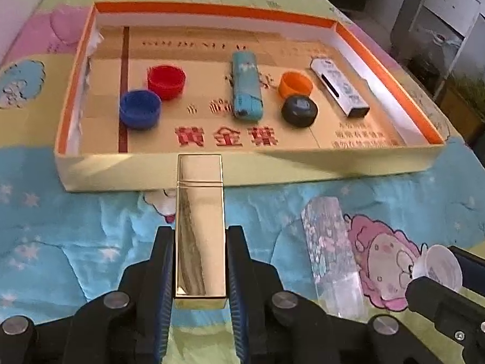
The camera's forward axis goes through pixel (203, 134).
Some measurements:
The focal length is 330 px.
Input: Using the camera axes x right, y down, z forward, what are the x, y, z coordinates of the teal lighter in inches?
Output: (1.4, -1.8, 10.3)
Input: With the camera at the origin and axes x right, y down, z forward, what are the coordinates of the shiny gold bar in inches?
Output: (0.0, 1.0, 4.7)
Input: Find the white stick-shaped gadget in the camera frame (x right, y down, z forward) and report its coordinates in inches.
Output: (5.2, -2.3, 11.5)
